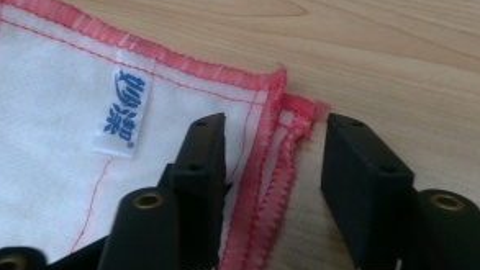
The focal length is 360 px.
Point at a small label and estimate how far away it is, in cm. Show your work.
Location: (117, 138)
Opposite edges: (111, 153), (136, 75)
Size in pixels = sqrt((136 - 111)^2 + (153 - 75)^2) = 82 px
Real size: about 2.5 cm
Distance = focal length * real size / size in pixels = 360 * 2.5 / 82 = 11.0 cm
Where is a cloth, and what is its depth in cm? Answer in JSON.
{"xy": [61, 95], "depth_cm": 11.8}
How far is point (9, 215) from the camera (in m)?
0.10
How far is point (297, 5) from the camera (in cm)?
14.8
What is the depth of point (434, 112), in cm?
11.7
